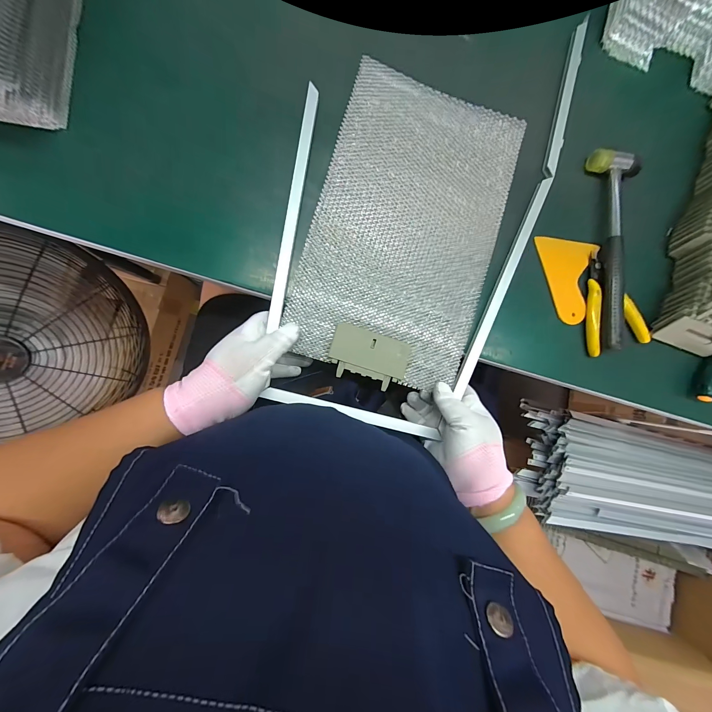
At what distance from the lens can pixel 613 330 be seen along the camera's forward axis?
13.83 inches

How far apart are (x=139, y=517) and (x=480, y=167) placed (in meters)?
0.43

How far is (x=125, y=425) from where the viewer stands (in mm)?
242

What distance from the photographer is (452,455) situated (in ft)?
0.98

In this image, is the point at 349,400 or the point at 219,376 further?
the point at 349,400

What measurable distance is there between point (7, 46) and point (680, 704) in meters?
1.40

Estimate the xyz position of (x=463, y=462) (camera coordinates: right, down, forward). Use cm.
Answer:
(10.2, 10.0, 28.9)

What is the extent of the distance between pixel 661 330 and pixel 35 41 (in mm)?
701

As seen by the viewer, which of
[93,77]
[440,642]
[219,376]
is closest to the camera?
[440,642]

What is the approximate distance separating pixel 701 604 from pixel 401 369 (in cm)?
92.8

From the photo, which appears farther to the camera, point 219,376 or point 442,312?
point 442,312

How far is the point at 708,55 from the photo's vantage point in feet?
1.26

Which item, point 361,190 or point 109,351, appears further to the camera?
point 109,351

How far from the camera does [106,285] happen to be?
623mm

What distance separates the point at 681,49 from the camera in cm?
40.0

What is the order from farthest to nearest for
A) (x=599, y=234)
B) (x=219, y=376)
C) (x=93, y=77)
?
1. (x=599, y=234)
2. (x=93, y=77)
3. (x=219, y=376)

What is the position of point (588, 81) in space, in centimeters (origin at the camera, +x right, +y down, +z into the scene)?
(28.8, -34.0, 38.0)

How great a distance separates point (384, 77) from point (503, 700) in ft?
1.64

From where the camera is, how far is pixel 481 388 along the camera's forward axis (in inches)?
17.97

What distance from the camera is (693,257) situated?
14.36 inches

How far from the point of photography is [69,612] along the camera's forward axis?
11.4 centimetres

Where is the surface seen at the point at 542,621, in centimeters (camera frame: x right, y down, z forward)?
(11.1, 15.8, 18.2)

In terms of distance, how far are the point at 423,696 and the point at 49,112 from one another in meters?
0.52
